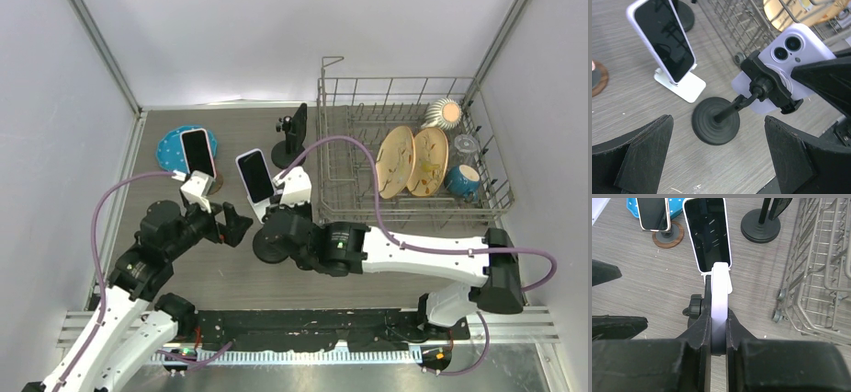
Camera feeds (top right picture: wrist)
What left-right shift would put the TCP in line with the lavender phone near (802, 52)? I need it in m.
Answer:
Should be 0.083 metres right.
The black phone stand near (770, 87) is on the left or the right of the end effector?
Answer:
Right.
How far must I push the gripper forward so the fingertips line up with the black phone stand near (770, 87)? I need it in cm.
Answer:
4.7 centimetres ahead.
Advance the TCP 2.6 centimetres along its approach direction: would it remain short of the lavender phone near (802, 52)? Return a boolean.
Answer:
True
